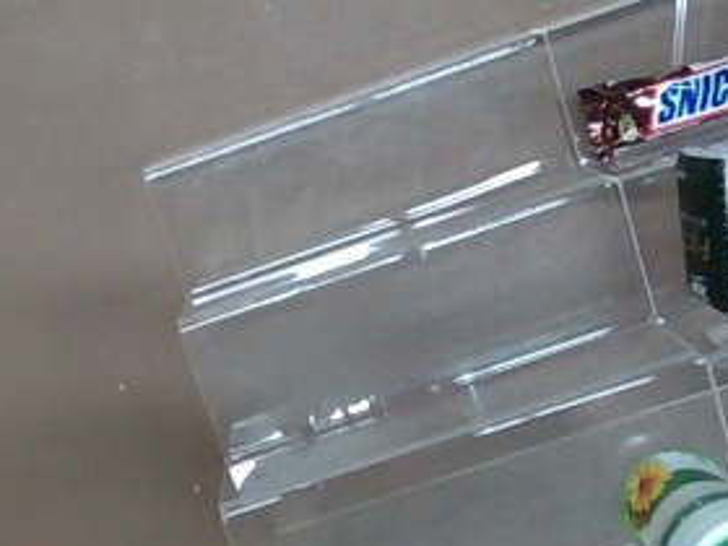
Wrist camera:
Is the camera more than 100 cm away from point (682, 204)?
[A] No
[B] Yes
[A] No
What depth does the camera see point (263, 217) at?
[A] 58.5 cm
[B] 16.9 cm
[C] 31.5 cm
[D] 9.1 cm
[A] 58.5 cm
Point (451, 271) or point (685, 79): which one is nearer the camera?
[A] point (685, 79)
[B] point (451, 271)
[A] point (685, 79)
Distance of point (206, 349) from camera < 84 cm?
[A] No
[B] Yes
[B] Yes
I'd like the distance from the camera to point (565, 318).
[A] 22.0 cm
[B] 36.6 cm
[C] 60.8 cm
[C] 60.8 cm
